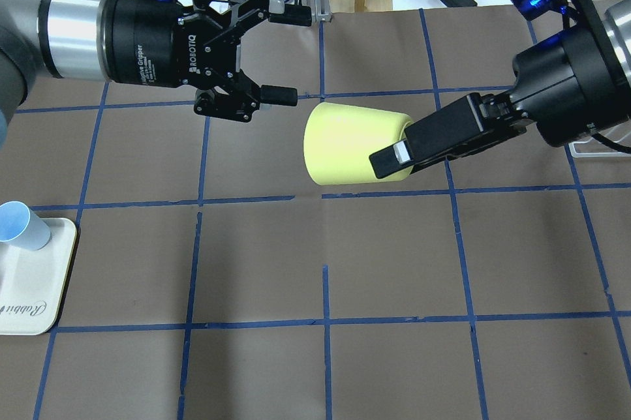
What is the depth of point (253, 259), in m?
0.836
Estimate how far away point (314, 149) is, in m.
0.406
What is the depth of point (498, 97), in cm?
31.2
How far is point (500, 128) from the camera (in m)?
0.331
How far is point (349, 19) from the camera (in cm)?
106.4
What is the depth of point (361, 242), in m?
0.838
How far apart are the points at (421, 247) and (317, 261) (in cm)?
19.2
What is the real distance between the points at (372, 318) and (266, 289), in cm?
19.3
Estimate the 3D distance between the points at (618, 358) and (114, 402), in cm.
82.2
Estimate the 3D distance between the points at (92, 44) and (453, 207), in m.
0.676
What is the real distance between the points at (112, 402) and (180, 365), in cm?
12.0
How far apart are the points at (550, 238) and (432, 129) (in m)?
0.631
